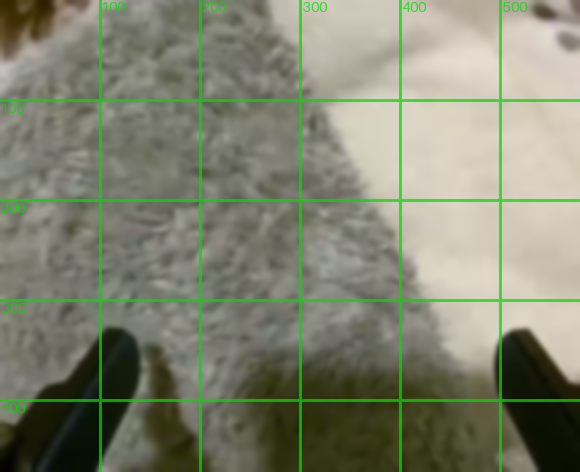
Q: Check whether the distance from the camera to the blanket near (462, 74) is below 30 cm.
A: yes
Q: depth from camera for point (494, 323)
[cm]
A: Point (494, 323) sits about 17.0 cm away.
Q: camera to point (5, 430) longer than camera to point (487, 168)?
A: no
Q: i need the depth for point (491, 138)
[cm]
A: Around 17.2 cm.
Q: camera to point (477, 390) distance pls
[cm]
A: About 17.0 cm.
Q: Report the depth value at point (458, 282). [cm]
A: It's 17.2 cm away.
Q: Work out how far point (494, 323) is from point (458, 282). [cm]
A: My estimate is 2.1 cm.
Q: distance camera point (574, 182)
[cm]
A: Its depth is about 16.7 cm.
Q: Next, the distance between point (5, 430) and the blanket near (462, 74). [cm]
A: The distance is about 18.2 cm.
